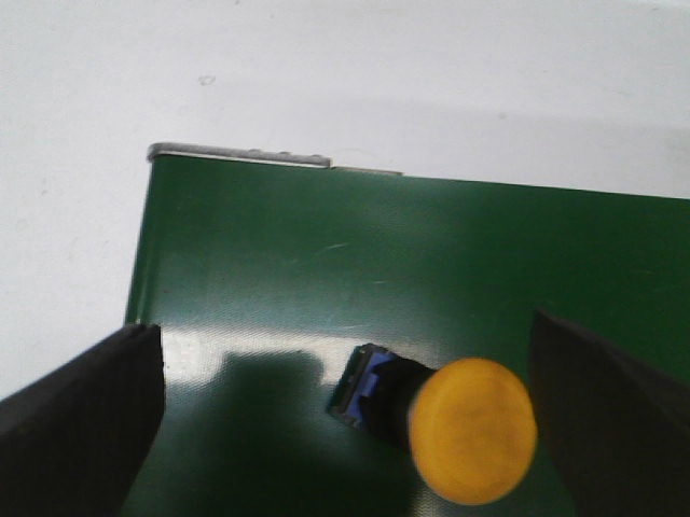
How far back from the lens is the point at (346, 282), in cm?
It's roughly 22.4cm from the lens.

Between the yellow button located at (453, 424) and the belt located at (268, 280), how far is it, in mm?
Around 111mm, point to point.

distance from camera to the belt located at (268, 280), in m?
0.221m from the camera.

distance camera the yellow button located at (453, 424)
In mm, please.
I'd estimate 131mm.

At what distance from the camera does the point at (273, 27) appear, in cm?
Looks like 32.6cm.

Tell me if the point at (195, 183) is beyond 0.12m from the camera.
Yes

